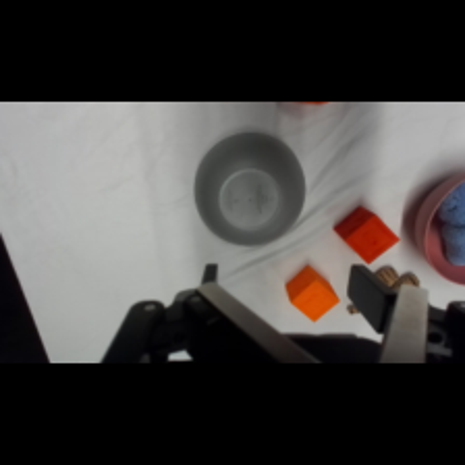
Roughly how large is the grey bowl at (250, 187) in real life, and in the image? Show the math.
Real size ≈ 15.9 cm
Edges: (250, 133), (250, 243)
Size in the image = 243 - 133 = 110 px
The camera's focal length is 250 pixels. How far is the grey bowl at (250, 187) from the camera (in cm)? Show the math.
Depth = focal length × real size / size in the image = 250 × 15.9 / 110 = 36.1 cm
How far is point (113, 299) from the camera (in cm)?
47.2
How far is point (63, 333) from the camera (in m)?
0.50
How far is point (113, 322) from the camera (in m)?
0.49
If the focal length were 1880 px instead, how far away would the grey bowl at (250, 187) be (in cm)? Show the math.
Depth = focal length × real size / size in the image = 1880 × 15.9 / 110 = 271.7 cm
